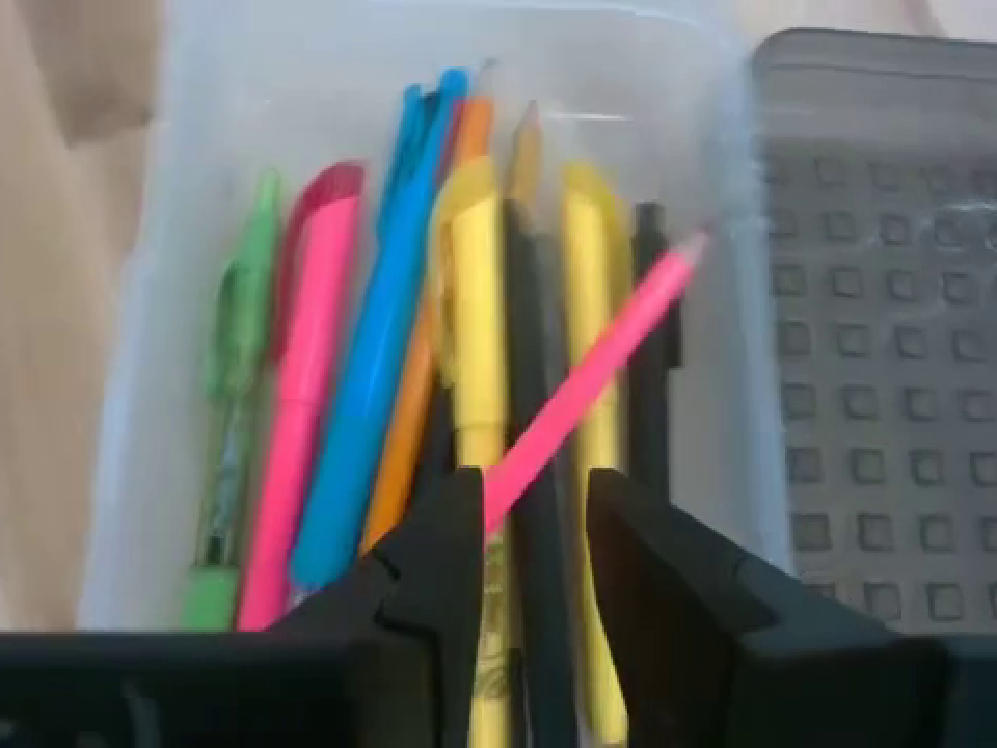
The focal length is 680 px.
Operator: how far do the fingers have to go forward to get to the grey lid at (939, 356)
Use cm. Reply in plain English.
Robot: The along-axis distance from the fingertips to the grey lid at (939, 356) works out to 8 cm.
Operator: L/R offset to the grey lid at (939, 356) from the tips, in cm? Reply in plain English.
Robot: The left/right displacement of the grey lid at (939, 356) relative to the tool tip is 12 cm right.
